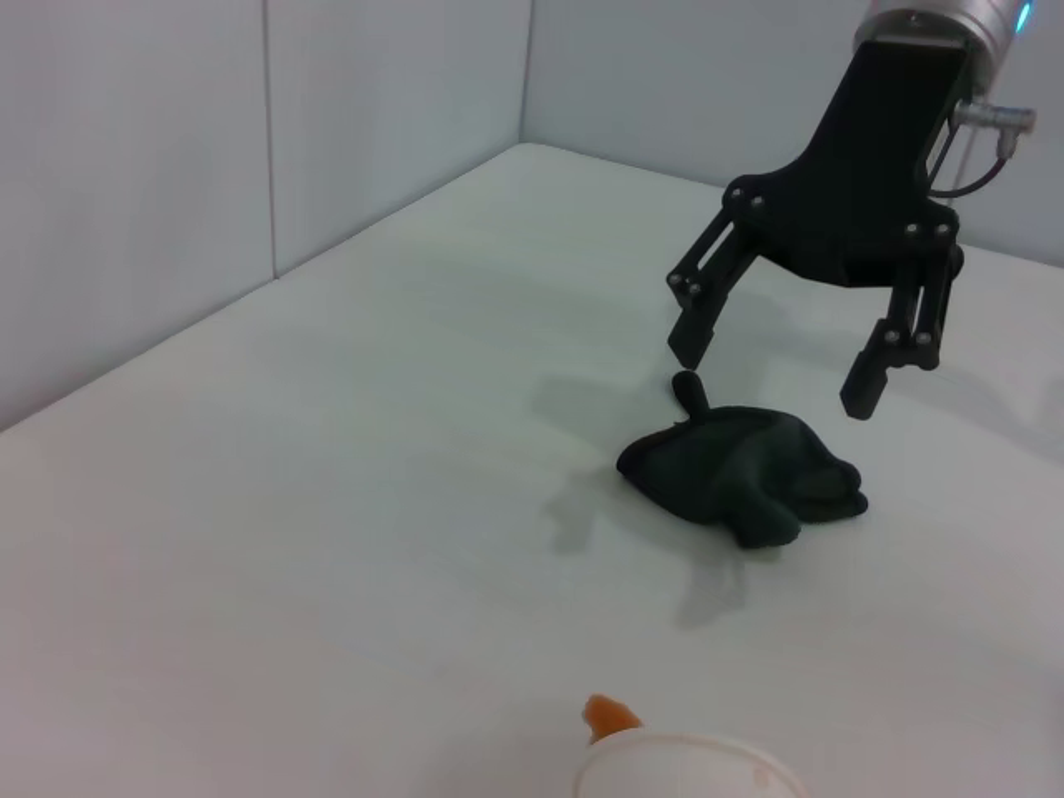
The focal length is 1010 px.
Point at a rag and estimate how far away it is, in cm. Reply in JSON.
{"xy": [740, 474], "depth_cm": 49.1}
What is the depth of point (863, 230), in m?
0.403
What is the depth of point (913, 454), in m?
0.574
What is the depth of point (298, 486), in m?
0.490
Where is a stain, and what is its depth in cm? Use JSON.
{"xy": [610, 717], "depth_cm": 39.3}
